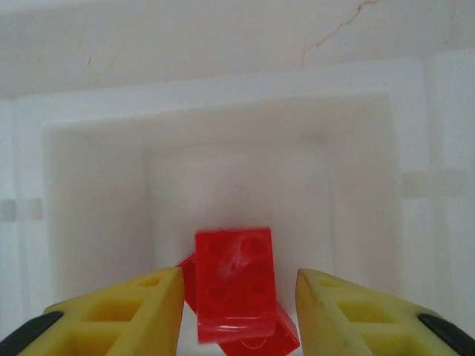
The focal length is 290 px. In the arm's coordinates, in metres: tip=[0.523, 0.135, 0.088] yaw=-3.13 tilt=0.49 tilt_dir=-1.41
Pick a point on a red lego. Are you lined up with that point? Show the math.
Red lego: pixel (236, 303)
Going straight down, the gripper lands at: (242, 273)
Gap right in the picture ≈ -0.001 m
Gap up in the picture ≈ -0.010 m
Picture right, in the arm's axes = (cos(yaw), sin(yaw)) = (cos(-3.13), sin(-3.13)) = (-1.000, -0.012)
Picture up, in the arm's axes = (-sin(yaw), cos(yaw)) = (0.012, -1.000)
Move = gap right × picture right + gap up × picture up = -0.001 × (-1.000, -0.012) + (-0.010) × (0.012, -1.000) = (0.001, 0.010) m
Target = tip + move = (0.523, 0.135) + (0.001, 0.010) = (0.524, 0.145) m
Length of the move = √(0.001² + 0.010²) = 0.010 m
Lined up (within 0.02 m)? 0.010 < 0.02, so yes
